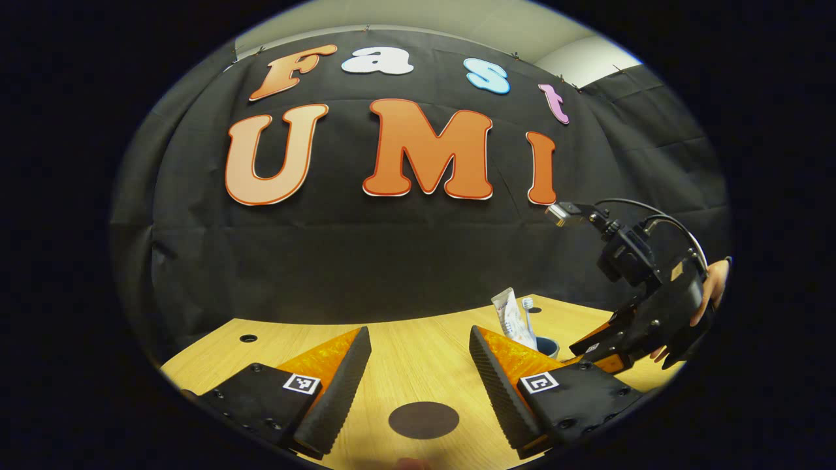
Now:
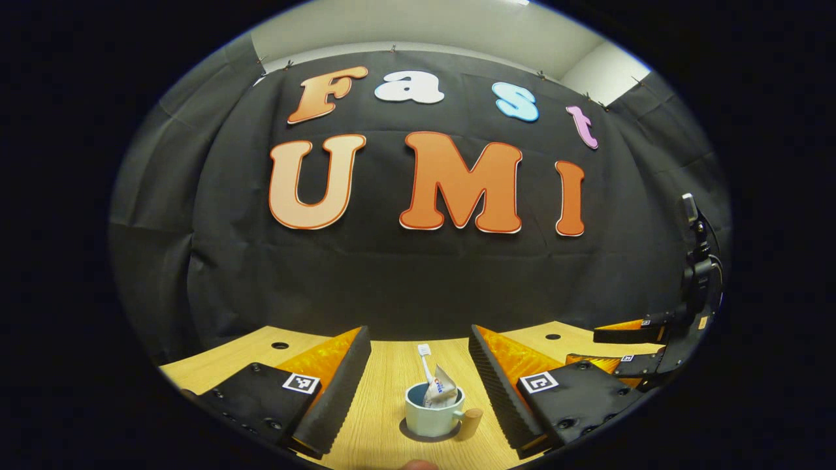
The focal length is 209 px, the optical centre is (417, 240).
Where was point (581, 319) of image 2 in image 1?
[560, 291]
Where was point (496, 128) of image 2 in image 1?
[466, 98]
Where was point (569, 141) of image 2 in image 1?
[540, 114]
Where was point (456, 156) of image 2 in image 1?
[424, 122]
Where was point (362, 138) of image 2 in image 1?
[324, 107]
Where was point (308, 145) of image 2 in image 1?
[268, 118]
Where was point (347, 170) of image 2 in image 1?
[307, 138]
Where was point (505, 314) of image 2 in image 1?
[478, 286]
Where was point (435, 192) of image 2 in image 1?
[401, 157]
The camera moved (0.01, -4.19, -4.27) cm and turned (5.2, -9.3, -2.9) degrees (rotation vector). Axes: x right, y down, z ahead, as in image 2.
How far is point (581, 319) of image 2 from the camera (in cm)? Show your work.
Same point in image 1: (560, 291)
Lens distortion: too large to triangulate
Depth by eye: about 62.3 cm
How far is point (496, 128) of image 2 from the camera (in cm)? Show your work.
Same point in image 1: (466, 98)
Lens distortion: too large to triangulate
Depth by eye: about 57.3 cm
